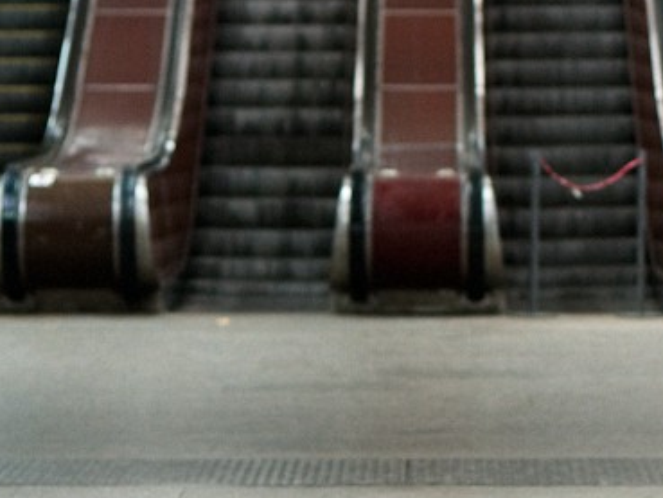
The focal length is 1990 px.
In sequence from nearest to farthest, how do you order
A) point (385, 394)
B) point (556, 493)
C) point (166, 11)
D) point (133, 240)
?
point (556, 493) < point (385, 394) < point (133, 240) < point (166, 11)

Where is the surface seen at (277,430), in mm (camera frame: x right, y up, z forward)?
(-229, -771, 8505)

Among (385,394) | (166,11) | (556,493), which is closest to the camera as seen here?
(556,493)

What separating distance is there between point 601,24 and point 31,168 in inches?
208

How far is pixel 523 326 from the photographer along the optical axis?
1208 centimetres

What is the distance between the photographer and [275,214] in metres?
14.4

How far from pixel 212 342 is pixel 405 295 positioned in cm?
189

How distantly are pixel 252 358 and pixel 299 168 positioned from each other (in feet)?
14.3

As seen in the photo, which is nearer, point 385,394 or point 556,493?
point 556,493

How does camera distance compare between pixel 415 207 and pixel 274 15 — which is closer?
pixel 415 207

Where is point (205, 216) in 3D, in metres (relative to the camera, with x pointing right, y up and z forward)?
(-0.91, 0.23, 14.48)

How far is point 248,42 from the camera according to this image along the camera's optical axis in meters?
15.9

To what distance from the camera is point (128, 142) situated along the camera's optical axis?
45.4 feet

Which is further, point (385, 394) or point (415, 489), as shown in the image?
point (385, 394)

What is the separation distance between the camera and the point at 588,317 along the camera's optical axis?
12608 mm

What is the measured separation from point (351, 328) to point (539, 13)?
5.03 m

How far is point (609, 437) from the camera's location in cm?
829

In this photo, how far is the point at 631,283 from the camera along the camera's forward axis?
1393cm

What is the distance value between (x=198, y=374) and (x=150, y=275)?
274 cm

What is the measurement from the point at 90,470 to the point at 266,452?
2.47 feet

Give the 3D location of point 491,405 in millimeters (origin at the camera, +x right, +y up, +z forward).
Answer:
(735, -718, 9158)

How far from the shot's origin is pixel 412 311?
1281cm

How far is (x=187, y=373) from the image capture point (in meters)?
10.2
